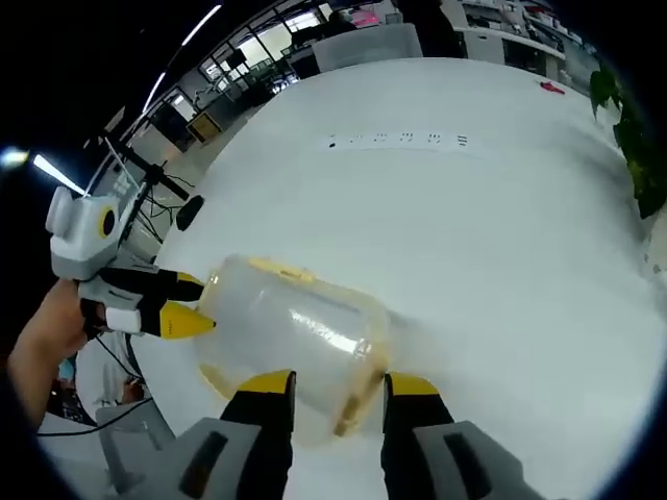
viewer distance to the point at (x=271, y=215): 12.5 in.
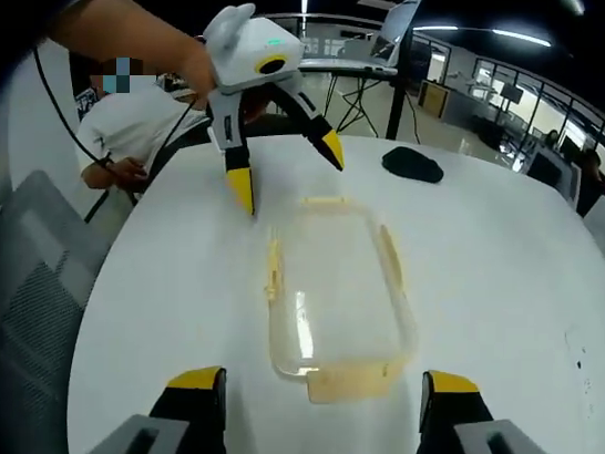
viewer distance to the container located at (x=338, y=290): 7.4 in.
